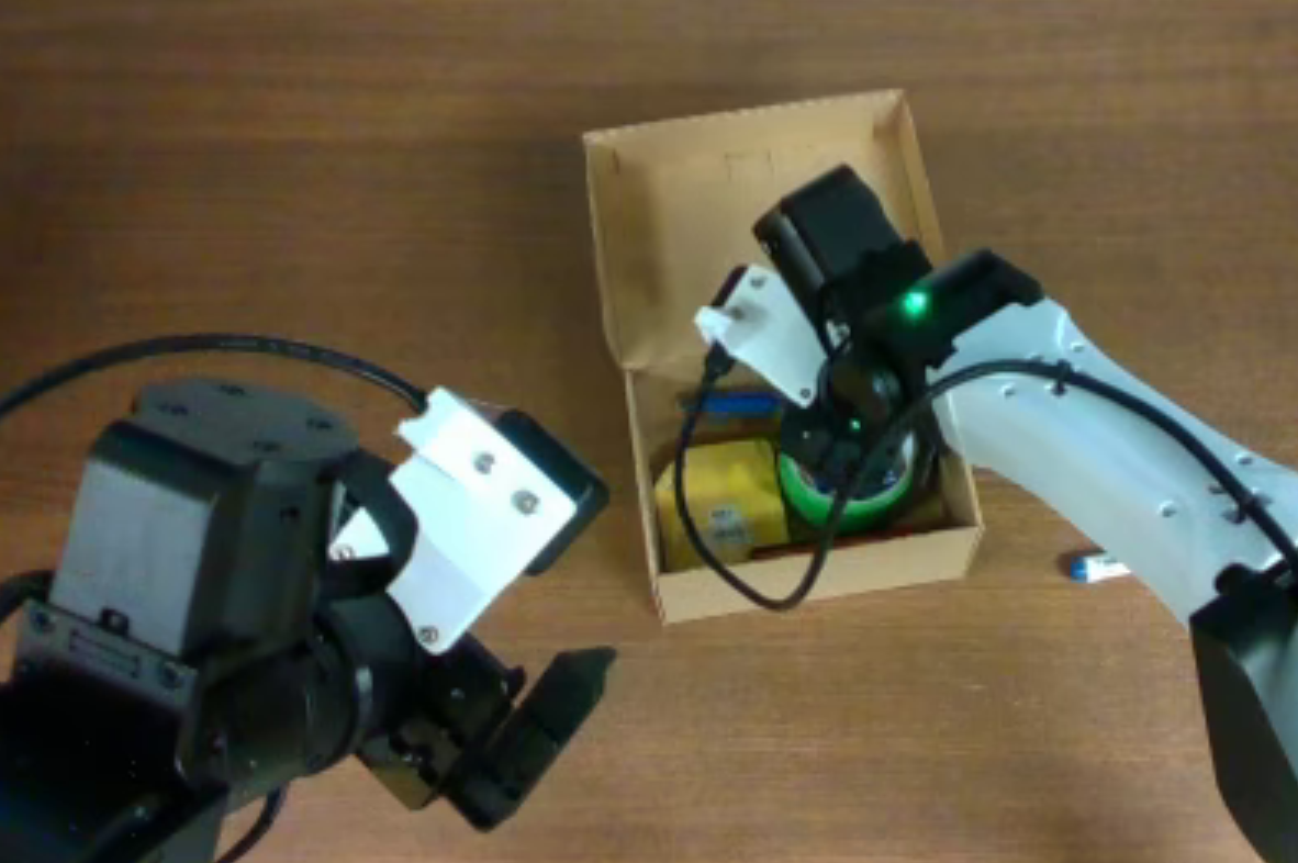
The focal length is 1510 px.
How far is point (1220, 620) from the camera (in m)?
0.473
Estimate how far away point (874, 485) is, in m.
0.807
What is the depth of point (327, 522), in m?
0.413
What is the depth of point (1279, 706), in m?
0.464
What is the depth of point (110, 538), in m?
0.375
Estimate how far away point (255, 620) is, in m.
0.402
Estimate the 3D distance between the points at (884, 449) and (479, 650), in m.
0.360
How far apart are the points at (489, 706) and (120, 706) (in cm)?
13.0
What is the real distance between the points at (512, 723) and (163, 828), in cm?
16.2
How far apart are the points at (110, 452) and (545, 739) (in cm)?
19.0
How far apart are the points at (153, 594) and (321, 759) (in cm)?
10.4
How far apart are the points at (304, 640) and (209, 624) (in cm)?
6.8
